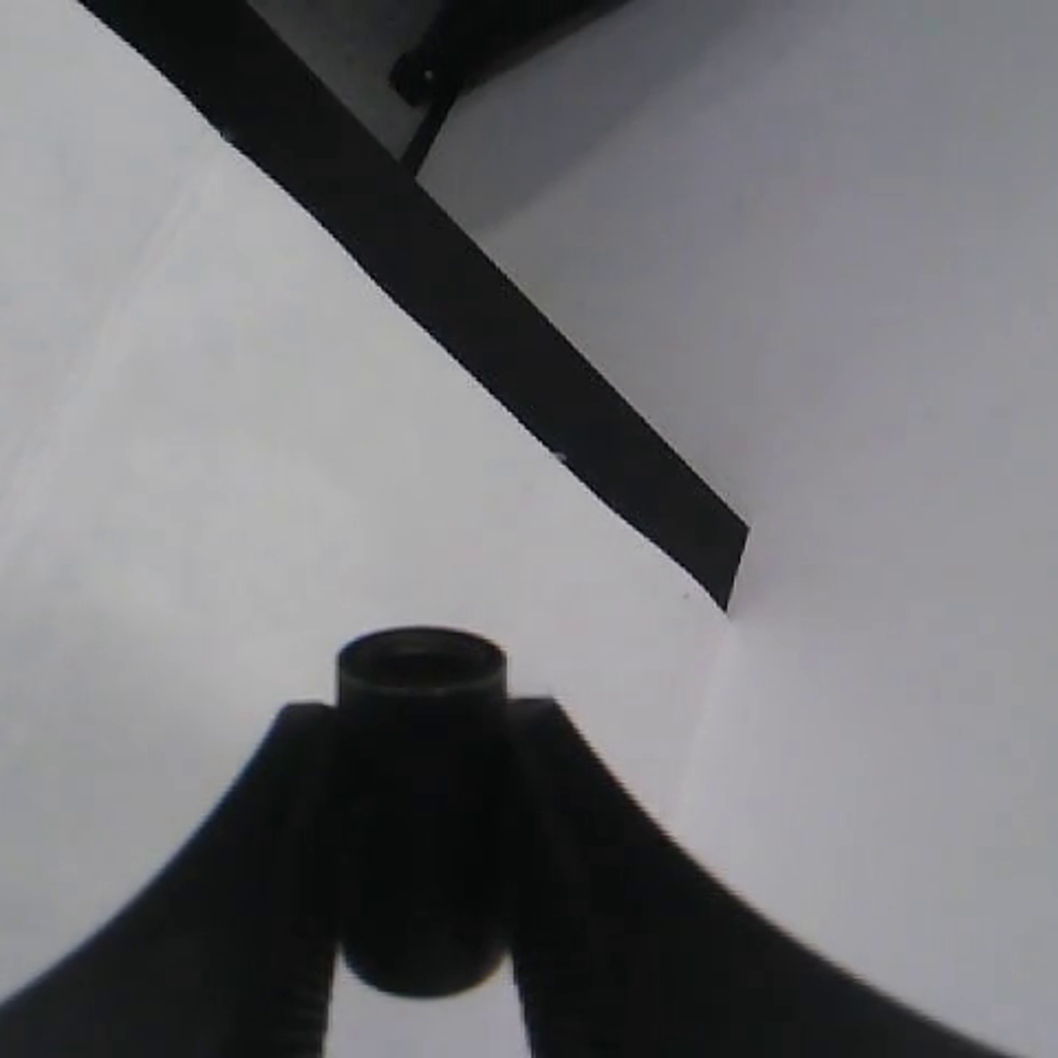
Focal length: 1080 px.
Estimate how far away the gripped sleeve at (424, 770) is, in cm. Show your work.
Physical span ≈ 3.8 cm
Endpoints: (424, 629), (424, 999)
Span in the image = 999 - 629 = 370 px
Distance from the camera = focal length × physical span / span in the image = 1080 × 3.8 / 370 = 11.1 cm
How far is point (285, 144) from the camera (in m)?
0.46
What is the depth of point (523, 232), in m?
1.11
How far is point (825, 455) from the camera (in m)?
0.65
